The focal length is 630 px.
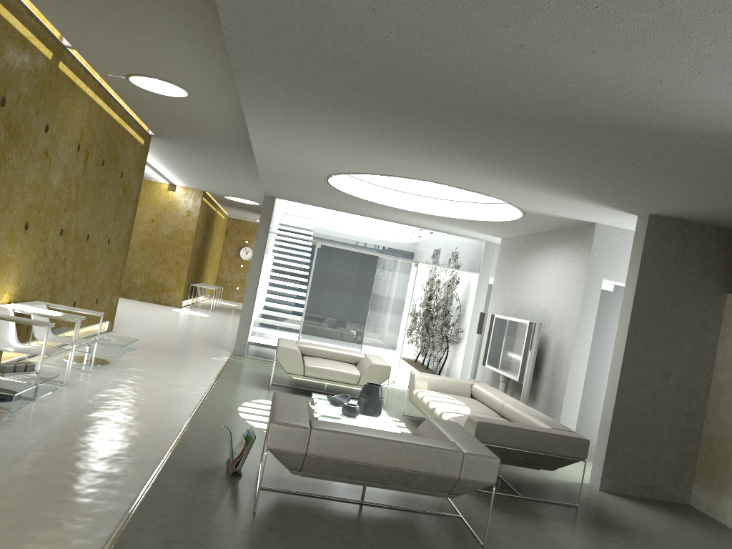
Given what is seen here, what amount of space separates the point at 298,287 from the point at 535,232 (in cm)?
404

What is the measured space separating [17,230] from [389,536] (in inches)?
183

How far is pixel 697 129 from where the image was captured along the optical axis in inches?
140

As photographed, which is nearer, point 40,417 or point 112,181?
point 40,417

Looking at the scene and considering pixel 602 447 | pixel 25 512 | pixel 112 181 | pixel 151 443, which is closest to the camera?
pixel 25 512

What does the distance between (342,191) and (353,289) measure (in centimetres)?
260

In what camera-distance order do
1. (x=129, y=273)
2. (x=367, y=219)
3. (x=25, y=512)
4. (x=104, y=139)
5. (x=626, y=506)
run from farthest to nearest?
1. (x=129, y=273)
2. (x=367, y=219)
3. (x=104, y=139)
4. (x=626, y=506)
5. (x=25, y=512)

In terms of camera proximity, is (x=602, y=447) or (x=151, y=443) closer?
(x=151, y=443)

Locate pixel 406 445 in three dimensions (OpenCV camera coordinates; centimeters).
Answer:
(25, 107, 394)

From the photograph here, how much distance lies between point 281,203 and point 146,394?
4923 mm

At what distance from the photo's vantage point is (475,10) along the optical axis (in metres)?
2.66

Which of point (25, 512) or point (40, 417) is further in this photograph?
point (40, 417)

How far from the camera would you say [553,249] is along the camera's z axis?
8174mm

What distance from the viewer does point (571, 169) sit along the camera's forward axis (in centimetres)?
498

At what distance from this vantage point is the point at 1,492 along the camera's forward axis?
11.3ft

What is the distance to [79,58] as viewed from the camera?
22.5 feet

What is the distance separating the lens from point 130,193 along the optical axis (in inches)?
393

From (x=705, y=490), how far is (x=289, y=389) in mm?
4820

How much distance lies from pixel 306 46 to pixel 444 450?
2.54 meters

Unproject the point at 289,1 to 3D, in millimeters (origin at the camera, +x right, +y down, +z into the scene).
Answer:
(-354, -1256, 2921)

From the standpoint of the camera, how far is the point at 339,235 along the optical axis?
10.8 metres

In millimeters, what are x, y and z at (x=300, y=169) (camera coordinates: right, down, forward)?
(-766, -1227, 7426)

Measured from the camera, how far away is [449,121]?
14.2 ft
